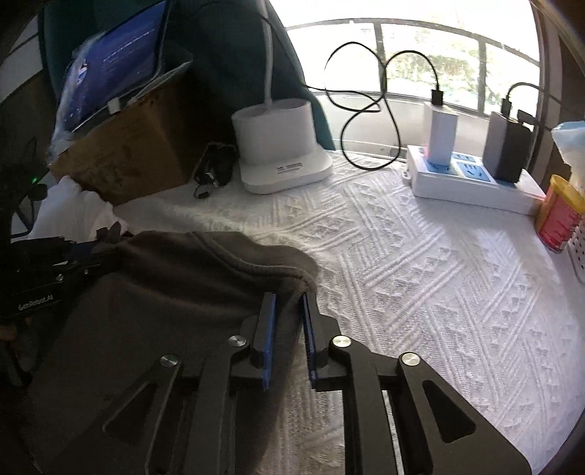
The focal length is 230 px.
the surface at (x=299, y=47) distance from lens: 1259 millimeters
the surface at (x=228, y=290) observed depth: 126 millimeters
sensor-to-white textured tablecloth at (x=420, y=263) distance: 143 millimeters
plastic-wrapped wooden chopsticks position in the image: no plastic-wrapped wooden chopsticks in view
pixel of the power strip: (x=471, y=182)
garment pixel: (x=175, y=292)
